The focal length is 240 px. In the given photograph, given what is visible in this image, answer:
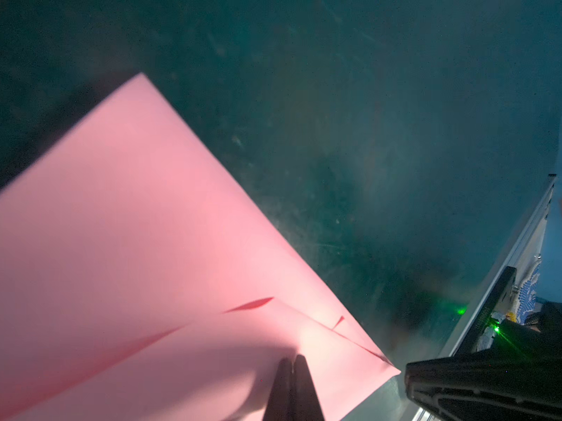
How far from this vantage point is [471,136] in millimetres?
146

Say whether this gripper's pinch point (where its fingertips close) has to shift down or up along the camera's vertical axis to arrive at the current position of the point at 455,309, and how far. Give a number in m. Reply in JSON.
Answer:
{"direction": "down", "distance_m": 0.029}

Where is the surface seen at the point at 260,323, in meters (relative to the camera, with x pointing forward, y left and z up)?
(0.080, 0.007, -0.036)

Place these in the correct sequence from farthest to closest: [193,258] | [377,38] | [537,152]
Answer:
[537,152], [377,38], [193,258]

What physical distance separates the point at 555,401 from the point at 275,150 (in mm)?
159

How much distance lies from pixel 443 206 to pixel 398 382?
0.394 feet

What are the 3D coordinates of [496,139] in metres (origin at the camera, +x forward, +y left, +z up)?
(0.173, -0.165, 0.050)

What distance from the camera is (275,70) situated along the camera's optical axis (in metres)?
0.068

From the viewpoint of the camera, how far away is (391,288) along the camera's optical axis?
129 mm

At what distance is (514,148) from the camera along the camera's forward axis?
0.201 m

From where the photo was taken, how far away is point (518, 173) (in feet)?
0.745

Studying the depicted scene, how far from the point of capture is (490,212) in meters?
0.202

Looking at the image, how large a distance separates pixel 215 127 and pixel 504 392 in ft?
0.552

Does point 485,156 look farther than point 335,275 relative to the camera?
Yes

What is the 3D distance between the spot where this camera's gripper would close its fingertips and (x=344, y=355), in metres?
0.037

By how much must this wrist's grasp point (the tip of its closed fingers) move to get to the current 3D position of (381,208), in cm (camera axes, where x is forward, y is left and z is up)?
(1.7, -4.3, 5.5)

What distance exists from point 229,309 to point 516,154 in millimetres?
283

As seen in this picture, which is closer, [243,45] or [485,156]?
[243,45]

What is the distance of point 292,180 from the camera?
0.257ft

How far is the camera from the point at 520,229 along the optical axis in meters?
0.285

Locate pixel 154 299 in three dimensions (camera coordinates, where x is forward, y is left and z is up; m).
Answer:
(0.061, 0.032, -0.021)

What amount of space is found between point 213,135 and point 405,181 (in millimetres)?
96

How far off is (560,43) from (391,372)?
0.319 m

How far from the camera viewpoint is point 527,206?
280 millimetres

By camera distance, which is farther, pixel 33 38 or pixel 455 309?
pixel 455 309

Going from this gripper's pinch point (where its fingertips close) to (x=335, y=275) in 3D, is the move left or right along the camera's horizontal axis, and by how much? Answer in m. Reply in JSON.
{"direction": "right", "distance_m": 0.020}

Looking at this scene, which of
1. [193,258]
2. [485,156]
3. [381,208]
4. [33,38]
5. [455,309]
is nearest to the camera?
[33,38]
